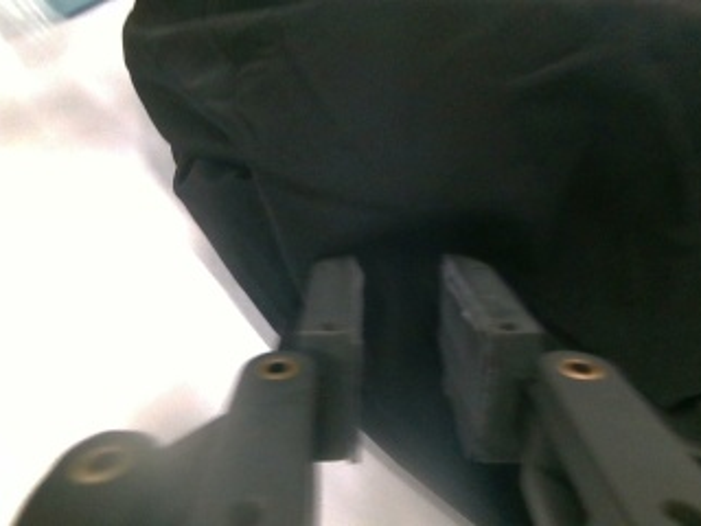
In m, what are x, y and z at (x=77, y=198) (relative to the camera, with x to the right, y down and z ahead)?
(-0.114, -0.027, 0.200)

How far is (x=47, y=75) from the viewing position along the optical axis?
255 mm

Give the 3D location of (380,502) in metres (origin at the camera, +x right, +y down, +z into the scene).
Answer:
(0.007, 0.056, 0.111)

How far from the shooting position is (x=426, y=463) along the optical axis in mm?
104

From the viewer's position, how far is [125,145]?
0.692 feet

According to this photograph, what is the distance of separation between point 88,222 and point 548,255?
0.563ft

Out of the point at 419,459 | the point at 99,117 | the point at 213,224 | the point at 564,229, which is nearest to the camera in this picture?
the point at 419,459

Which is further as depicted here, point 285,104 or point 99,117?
point 99,117

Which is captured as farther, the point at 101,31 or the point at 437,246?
the point at 101,31

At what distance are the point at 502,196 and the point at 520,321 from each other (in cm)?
6.0

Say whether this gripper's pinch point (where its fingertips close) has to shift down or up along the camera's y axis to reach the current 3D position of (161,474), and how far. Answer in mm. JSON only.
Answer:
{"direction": "down", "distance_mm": 19}

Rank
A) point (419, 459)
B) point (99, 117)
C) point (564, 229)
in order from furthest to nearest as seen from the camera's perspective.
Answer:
1. point (99, 117)
2. point (564, 229)
3. point (419, 459)

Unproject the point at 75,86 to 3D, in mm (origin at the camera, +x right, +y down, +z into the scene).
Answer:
(-140, -90, 243)

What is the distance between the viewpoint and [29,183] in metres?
0.211

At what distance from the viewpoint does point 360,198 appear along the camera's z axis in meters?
0.130

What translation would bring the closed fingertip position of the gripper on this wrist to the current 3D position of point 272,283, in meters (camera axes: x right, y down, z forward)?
(-0.035, 0.000, 0.042)

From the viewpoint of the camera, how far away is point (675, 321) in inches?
4.75

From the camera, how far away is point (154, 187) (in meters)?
0.194

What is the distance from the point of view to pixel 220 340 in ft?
0.501

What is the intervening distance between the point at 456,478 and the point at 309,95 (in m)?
0.113

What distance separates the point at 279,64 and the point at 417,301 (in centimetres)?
8.8

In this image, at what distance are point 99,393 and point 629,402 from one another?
14.7cm

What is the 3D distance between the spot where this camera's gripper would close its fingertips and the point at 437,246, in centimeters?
2.6

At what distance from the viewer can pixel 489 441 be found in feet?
0.258

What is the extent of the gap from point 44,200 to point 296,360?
0.184 meters

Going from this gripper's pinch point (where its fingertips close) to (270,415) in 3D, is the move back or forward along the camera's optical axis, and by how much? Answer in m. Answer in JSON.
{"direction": "back", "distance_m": 0.050}
